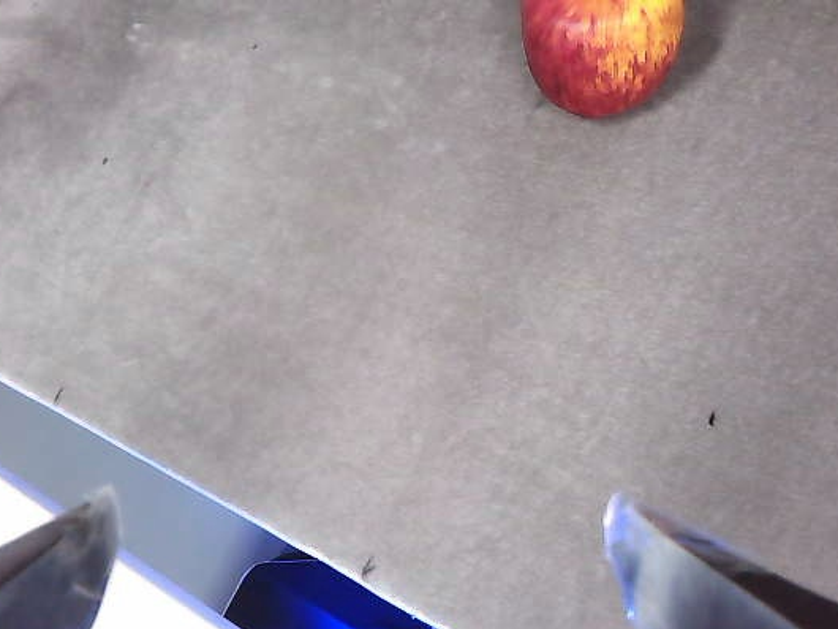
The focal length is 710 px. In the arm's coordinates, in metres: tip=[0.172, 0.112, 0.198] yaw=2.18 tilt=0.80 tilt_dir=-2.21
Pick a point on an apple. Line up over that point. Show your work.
Apple: pixel (604, 52)
Spot straight below the gripper: (504, 597)
Offset right in the picture ≈ 0.065 m
Offset up in the picture ≈ 0.218 m
Picture right, in the arm's axes = (cos(yaw), sin(yaw)) = (cos(2.18), sin(2.18)) = (-0.572, 0.820)
Picture up, in the arm's axes = (-sin(yaw), cos(yaw)) = (-0.820, -0.572)
Move = offset right × picture right + offset up × picture up = 0.065 × (-0.572, 0.820) + 0.218 × (-0.820, -0.572) = (-0.216, -0.071) m
Goal = tip + move = (0.172, 0.112) + (-0.216, -0.071) = (-0.044, 0.041) m
Distance to move = √((-0.216)² + (-0.071)²) = 0.227 m
Lined up before moving (within 0.02 m)? 0.227 ≥ 0.02, so no
